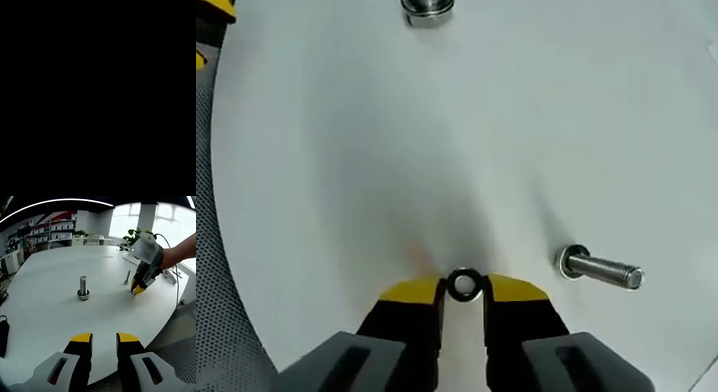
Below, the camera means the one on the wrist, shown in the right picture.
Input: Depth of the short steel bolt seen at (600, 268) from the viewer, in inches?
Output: 3.8 inches.
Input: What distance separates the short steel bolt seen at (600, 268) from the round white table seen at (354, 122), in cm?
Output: 15.3 centimetres.
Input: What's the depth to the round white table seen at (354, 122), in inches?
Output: 5.3 inches.
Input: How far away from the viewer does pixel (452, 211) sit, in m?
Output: 0.133 metres.
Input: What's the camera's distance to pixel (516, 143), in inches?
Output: 5.4 inches.
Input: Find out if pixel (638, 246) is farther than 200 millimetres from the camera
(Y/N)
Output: N.
